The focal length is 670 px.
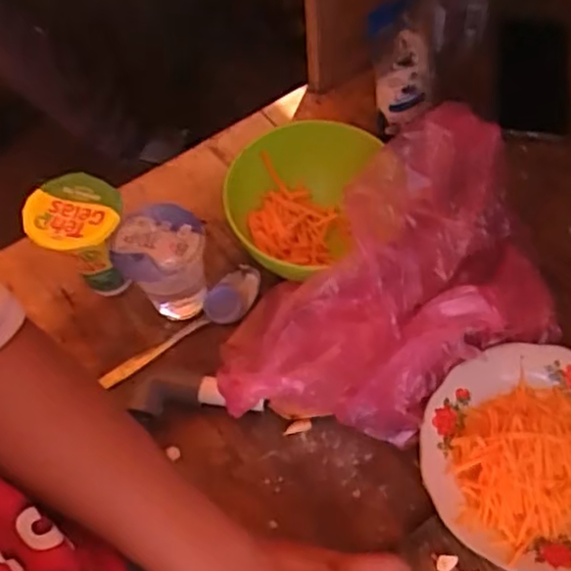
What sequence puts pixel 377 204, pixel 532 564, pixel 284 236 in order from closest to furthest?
pixel 532 564
pixel 377 204
pixel 284 236

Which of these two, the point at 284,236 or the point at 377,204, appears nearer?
the point at 377,204

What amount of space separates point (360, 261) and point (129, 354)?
222 millimetres

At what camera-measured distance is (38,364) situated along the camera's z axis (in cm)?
36.1

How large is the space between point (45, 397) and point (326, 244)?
0.327 m

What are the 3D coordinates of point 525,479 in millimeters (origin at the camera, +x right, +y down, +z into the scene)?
(179, 144, 470)

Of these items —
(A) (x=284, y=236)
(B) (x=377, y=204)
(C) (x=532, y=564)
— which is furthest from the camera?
(A) (x=284, y=236)

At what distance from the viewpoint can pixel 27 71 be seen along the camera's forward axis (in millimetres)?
1485

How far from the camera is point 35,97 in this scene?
1.581 meters

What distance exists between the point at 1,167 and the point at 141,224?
55.32 inches

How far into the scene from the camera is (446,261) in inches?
20.14

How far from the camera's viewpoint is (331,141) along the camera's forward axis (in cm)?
62.2

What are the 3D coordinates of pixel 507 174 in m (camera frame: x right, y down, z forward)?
(0.221, -0.109, 0.656)

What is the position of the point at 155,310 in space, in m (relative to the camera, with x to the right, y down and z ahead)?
(-0.112, 0.025, 0.608)

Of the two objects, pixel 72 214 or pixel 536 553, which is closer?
pixel 536 553

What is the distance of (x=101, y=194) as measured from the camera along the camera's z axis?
1.830 ft

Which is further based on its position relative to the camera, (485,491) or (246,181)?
(246,181)

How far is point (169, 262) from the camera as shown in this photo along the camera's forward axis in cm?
54.5

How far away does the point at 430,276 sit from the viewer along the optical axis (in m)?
0.515

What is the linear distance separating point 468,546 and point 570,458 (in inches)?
4.32

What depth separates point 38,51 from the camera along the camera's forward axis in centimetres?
144.8

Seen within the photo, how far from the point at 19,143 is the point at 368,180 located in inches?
55.57

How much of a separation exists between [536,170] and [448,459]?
12.55 inches
